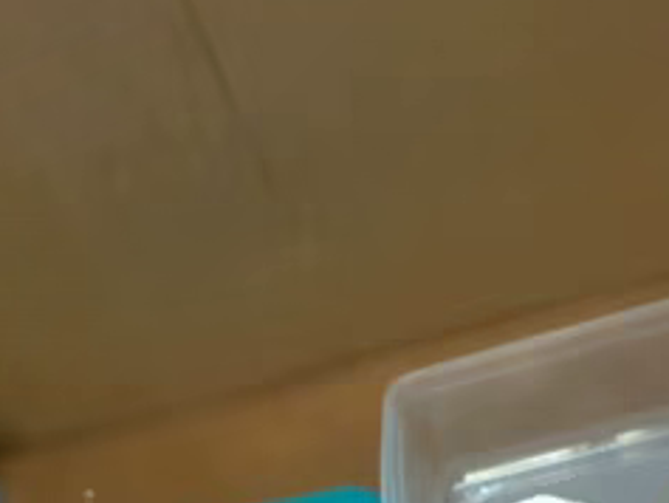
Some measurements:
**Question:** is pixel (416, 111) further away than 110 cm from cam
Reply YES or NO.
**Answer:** NO.

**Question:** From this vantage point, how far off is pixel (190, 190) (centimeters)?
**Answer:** 66.6 cm.

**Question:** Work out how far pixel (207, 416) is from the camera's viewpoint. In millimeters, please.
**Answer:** 767 mm.

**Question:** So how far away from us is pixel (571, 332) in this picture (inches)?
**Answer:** 21.3 in.

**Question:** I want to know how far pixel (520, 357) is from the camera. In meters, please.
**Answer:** 0.547 m.

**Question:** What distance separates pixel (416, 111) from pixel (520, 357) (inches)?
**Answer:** 7.2 in.

